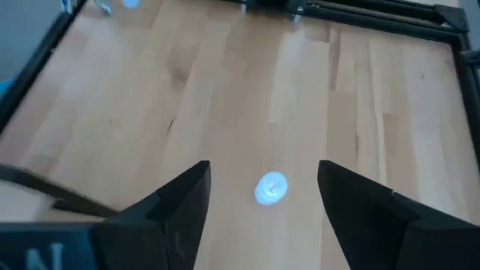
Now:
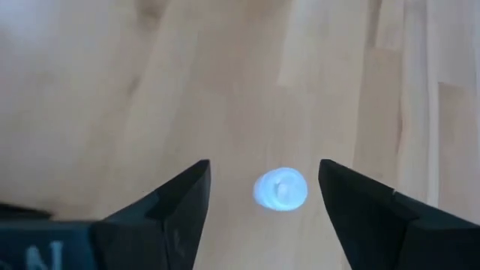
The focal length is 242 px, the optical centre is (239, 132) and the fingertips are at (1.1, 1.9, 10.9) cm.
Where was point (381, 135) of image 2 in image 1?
[343, 149]
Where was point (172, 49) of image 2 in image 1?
[195, 100]
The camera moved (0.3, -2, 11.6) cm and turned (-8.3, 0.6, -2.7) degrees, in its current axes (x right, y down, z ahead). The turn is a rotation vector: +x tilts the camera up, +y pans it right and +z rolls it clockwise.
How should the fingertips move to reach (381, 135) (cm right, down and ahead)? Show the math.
Same point in image 1: (343, 149)
Lens distortion: small
Without the rotation = (343, 149) rotated by (8.3, -0.6, 2.7) degrees = (340, 119)
Disparity in x = 340 - 381 = -41 px
Pixels from centre = 340 - 239 = 101 px
Depth = (focal length × move right - pixels from centre × move ahead) / disparity = (242 × 0.3 - 101 × 11.6) / (-41) = (72.6 - 1171.6) / (-41) = -1099 / (-41) = 26.8 cm
Right of the camera ≈ 16.0 cm
Down from the camera ≈ 0.3 cm
From the fingertips = (right, down, depth) - fingertips = (16.0, 0.3, 26.8) - (1.1, 1.9, 10.9) = (14.9, -1.6, 15.9) cm
If I closed now, would that point be between the fingertips? no
